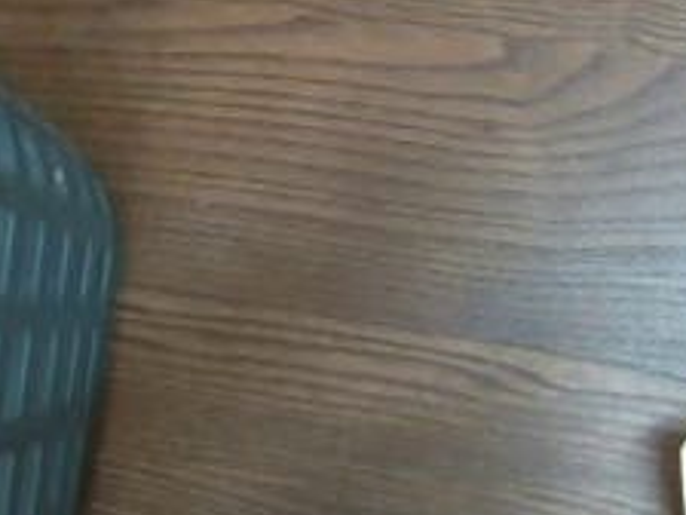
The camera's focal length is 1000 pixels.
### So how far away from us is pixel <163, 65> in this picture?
Approximately 16.7 inches.

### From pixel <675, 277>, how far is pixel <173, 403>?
Approximately 8.2 inches.

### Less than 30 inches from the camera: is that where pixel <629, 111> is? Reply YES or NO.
YES.

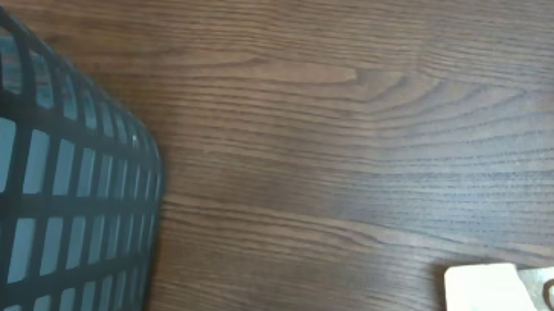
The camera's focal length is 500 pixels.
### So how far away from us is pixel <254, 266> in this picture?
Approximately 15.7 inches.

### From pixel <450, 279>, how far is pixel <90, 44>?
Approximately 13.9 inches.

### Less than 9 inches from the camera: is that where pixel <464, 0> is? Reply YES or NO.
NO.

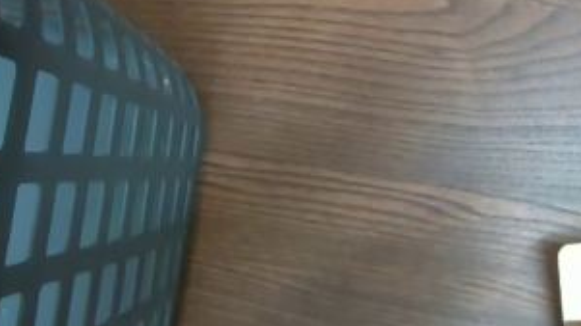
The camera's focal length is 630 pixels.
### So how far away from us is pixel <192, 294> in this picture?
Approximately 16.8 inches.

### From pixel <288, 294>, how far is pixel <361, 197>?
Approximately 3.1 inches.

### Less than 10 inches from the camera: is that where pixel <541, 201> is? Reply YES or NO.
NO.

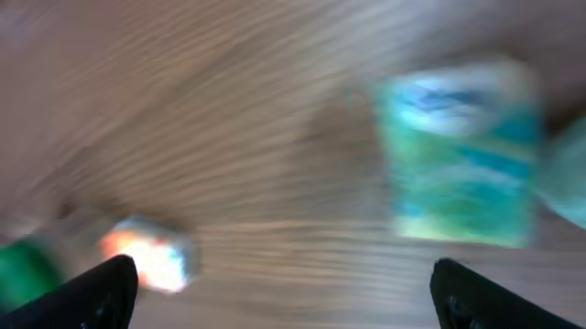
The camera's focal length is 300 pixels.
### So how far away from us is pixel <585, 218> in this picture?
Approximately 4.1 inches.

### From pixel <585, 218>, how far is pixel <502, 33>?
Approximately 3.0 inches.

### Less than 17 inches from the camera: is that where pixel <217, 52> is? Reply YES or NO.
YES.

